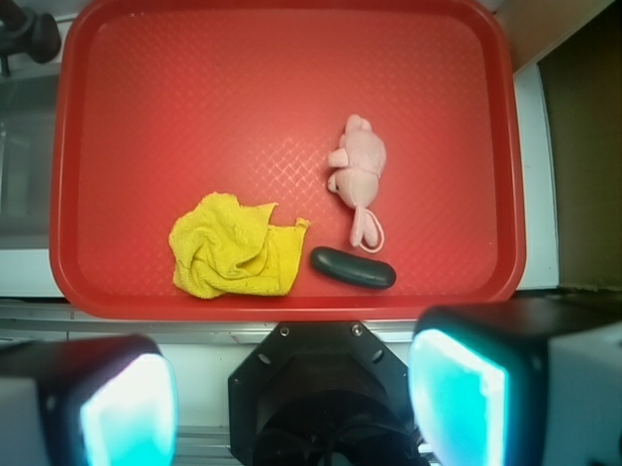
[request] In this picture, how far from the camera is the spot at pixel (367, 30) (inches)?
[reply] Roughly 12.1 inches.
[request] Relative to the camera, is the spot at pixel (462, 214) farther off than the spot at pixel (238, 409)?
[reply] Yes
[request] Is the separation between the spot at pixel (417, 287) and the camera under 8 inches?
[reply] No
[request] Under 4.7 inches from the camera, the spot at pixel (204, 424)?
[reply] No
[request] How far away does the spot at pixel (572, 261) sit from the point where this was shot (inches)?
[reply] About 11.8 inches.
